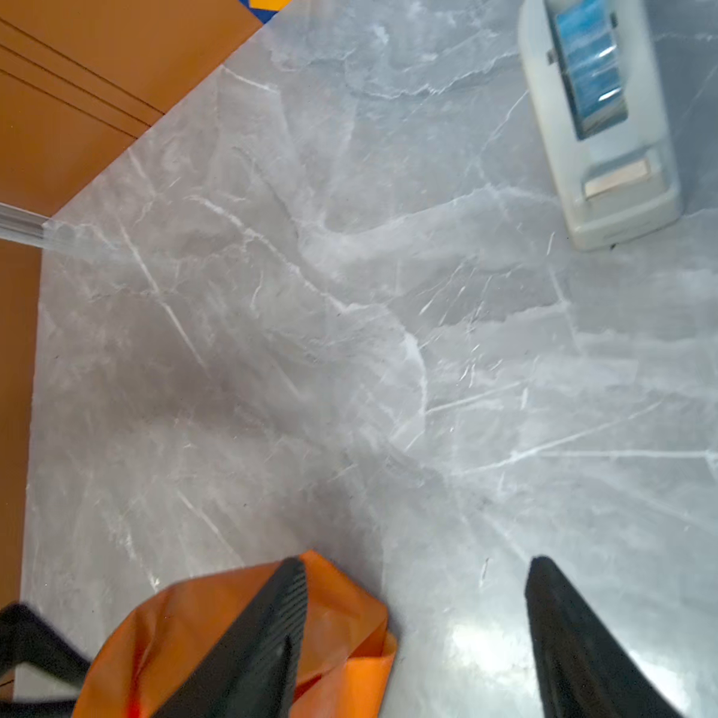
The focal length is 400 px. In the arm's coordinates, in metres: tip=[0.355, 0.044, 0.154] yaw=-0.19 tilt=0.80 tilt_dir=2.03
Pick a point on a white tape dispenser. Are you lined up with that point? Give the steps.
White tape dispenser: at (599, 118)
Spot straight below the gripper: (559, 487)
Gap right in the picture ≈ 0.034 m
Gap up in the picture ≈ 0.166 m
Picture right, in the arm's axes = (cos(yaw), sin(yaw)) = (cos(-0.19), sin(-0.19)) = (0.982, -0.189)
Picture up, in the arm's axes = (-sin(yaw), cos(yaw)) = (0.189, 0.982)
Move = gap right * picture right + gap up * picture up = 0.034 * (0.982, -0.189) + 0.166 * (0.189, 0.982) = (0.065, 0.157) m
New position = tip + move = (0.355, 0.044) + (0.065, 0.157) = (0.420, 0.201) m
Length of the move = sqrt(0.065^2 + 0.157^2) = 0.170 m
Lined up (within 0.02 m)? 0.170 >= 0.02, so no
